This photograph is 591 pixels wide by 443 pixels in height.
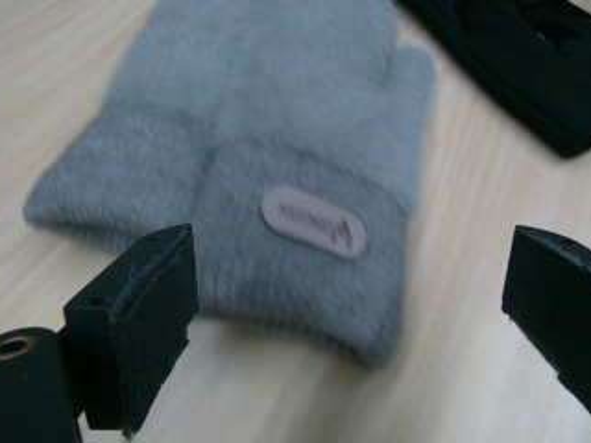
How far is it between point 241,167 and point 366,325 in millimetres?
75

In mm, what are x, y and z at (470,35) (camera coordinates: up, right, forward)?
(107, 101, 226)

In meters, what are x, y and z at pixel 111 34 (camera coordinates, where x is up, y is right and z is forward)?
(0.123, -0.120, 0.267)

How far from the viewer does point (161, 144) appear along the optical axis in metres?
0.164

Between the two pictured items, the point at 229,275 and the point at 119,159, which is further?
the point at 119,159

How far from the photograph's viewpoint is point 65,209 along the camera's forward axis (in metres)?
0.152

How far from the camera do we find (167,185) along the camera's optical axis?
0.506 feet

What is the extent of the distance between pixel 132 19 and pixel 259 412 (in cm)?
26.2

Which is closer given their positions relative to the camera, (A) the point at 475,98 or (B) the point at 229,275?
(B) the point at 229,275

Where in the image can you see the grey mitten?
(265, 139)

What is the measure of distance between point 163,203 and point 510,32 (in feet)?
0.697

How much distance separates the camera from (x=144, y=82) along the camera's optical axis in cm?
18.3

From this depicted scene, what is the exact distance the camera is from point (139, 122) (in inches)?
6.65

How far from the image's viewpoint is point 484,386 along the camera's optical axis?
0.143 metres

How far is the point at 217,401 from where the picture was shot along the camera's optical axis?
147mm

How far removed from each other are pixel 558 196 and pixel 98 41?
284 millimetres

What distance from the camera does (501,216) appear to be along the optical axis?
178 mm

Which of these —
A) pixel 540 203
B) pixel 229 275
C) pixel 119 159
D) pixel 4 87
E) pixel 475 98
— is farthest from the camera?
pixel 4 87
